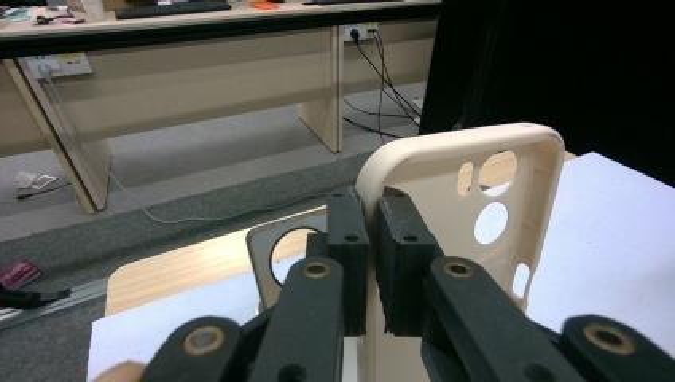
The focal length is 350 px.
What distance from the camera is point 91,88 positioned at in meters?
1.347

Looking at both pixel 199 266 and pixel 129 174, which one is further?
pixel 129 174

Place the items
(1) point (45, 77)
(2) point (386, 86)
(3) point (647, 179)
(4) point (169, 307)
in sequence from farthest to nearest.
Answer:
1. (2) point (386, 86)
2. (1) point (45, 77)
3. (3) point (647, 179)
4. (4) point (169, 307)

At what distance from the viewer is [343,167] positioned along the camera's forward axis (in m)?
1.851

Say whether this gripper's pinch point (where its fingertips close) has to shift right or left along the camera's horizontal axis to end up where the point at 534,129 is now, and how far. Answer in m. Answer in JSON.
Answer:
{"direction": "right", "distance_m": 0.079}

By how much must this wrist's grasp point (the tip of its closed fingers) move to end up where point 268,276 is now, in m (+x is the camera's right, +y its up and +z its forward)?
(-0.061, -0.056, 0.146)

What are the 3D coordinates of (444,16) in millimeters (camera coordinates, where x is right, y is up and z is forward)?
(424, 690, 1354)

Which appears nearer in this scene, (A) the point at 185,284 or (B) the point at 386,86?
(A) the point at 185,284

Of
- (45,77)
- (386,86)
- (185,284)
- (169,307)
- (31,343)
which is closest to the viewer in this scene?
(169,307)

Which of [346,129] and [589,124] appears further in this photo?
[346,129]

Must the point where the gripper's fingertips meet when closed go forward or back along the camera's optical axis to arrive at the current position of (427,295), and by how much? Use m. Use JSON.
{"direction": "back", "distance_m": 0.041}

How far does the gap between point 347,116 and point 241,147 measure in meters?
0.745

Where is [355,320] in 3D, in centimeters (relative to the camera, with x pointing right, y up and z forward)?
(0.4, -3.1, 8.3)

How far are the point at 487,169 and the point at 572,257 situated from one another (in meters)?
0.232

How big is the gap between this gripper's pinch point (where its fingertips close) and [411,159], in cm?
2.4

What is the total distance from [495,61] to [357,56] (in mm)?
634

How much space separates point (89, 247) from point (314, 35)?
4.320ft

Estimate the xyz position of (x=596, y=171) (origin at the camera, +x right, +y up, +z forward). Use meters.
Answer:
(0.433, 0.034, 0.573)

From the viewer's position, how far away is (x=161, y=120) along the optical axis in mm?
1527

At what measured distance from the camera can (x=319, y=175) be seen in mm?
1790

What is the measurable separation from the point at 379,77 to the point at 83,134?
1373 mm

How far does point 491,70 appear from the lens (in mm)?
1385

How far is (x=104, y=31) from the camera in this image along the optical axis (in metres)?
1.039

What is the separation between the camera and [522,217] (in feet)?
0.624

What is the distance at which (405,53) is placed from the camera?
1.765 meters

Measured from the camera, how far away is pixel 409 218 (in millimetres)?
88

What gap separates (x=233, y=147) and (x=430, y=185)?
6.704 ft
